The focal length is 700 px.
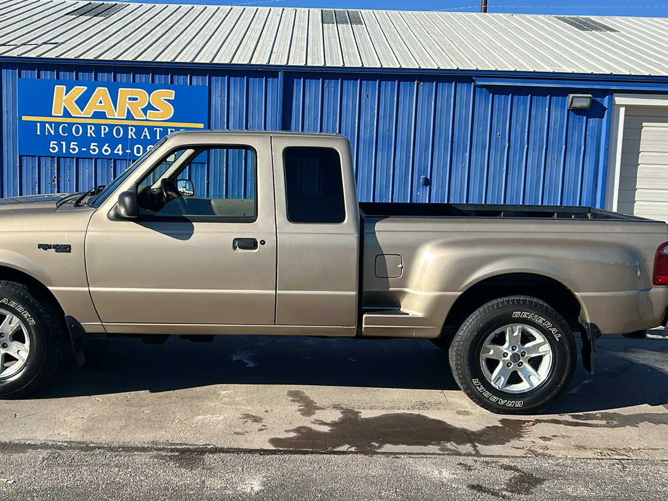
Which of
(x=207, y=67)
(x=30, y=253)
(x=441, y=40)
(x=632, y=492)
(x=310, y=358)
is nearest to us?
(x=632, y=492)

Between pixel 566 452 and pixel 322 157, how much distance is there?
8.13 feet

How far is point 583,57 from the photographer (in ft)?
42.1

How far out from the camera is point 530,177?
39.3 feet

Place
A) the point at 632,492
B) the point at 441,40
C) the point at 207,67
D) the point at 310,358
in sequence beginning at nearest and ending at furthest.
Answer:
the point at 632,492 → the point at 310,358 → the point at 207,67 → the point at 441,40

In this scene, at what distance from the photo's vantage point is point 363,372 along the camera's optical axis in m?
5.77

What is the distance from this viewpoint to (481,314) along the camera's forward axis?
15.9ft

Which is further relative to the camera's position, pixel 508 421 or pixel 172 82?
pixel 172 82

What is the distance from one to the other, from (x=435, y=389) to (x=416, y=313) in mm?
866

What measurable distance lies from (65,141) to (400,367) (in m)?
7.90

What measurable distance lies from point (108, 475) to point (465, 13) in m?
15.7

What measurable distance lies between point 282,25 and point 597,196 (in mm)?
7282

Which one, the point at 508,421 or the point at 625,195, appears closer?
the point at 508,421

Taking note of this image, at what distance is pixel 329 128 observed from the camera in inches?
460

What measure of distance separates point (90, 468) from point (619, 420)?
3474 millimetres

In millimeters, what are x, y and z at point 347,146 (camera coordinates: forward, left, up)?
(5005, -95, 739)

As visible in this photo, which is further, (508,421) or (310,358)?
(310,358)

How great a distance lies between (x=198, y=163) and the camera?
5001 mm

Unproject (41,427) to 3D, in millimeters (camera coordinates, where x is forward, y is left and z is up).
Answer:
(4305, 1833, -1112)

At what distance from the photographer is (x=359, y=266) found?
190 inches

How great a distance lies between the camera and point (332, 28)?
14.8 metres

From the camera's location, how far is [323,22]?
15392 mm

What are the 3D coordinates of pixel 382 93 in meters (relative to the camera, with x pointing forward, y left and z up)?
(11.58, -0.79, 2.57)
